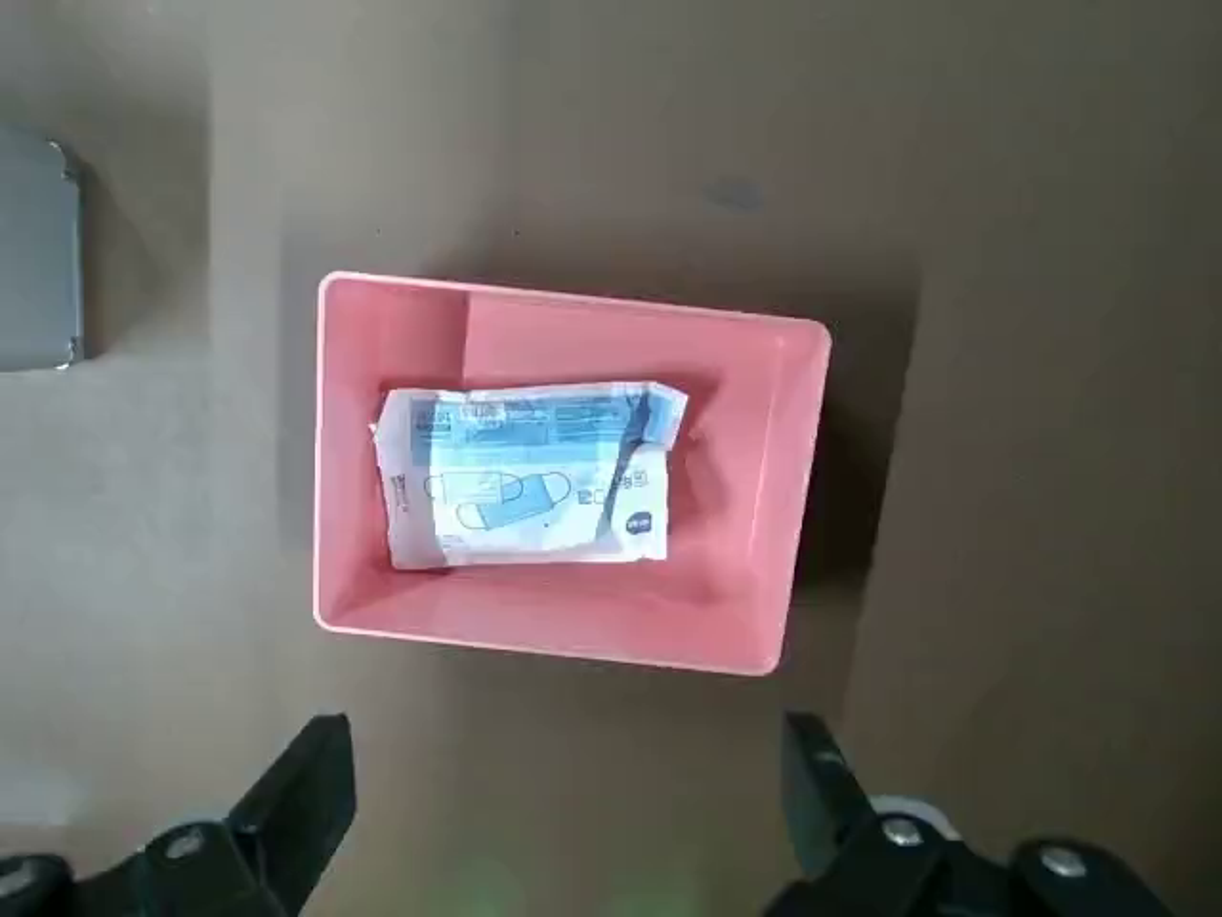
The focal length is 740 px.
> Test: the wrapped new mask width greater than 22cm? True or false?
false
> Before I go further, how long is the wrapped new mask? [cm]
22.0cm
